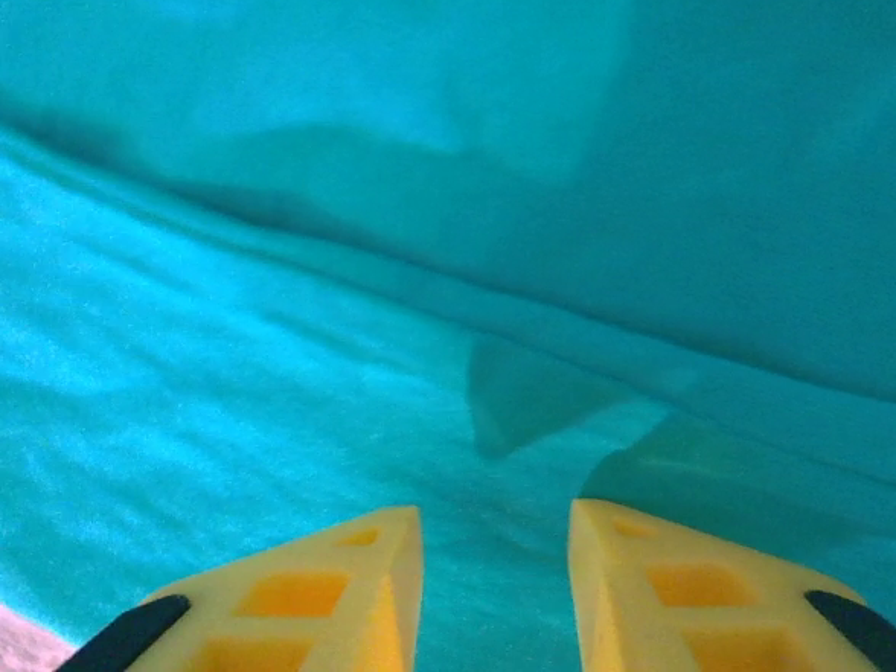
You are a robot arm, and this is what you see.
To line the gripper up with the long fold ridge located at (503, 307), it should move 0.00 m right and 0.03 m up.
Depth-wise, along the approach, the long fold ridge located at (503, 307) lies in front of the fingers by 0.01 m.
